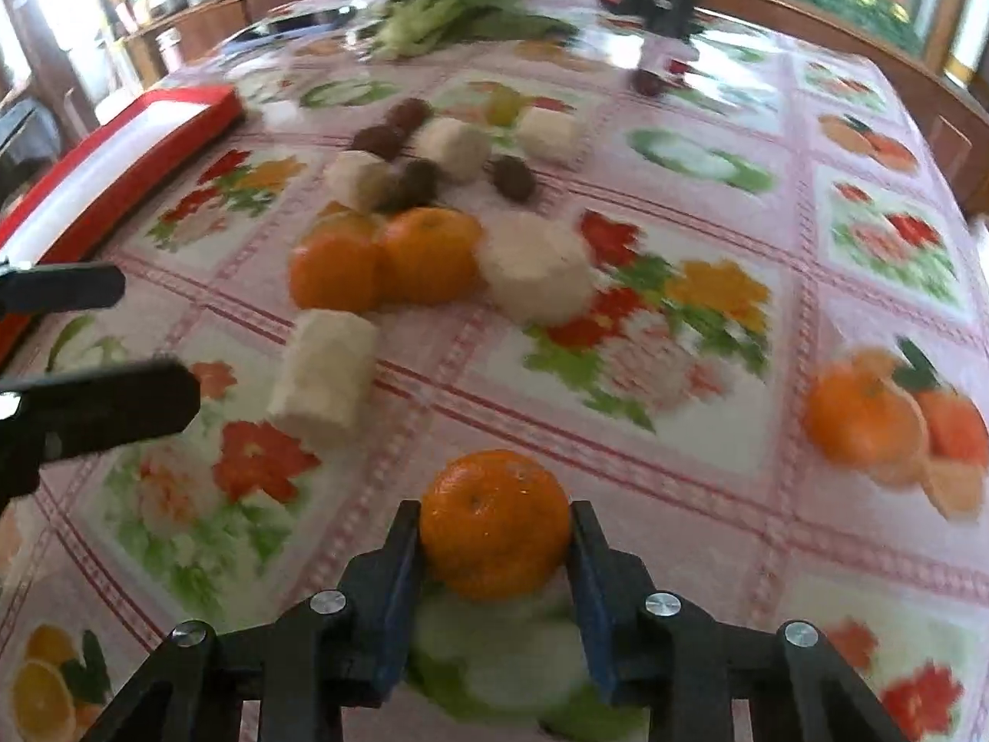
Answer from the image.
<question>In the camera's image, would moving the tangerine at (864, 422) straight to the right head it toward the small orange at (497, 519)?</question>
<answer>no</answer>
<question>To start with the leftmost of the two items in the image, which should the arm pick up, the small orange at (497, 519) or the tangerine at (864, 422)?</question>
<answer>the small orange</answer>
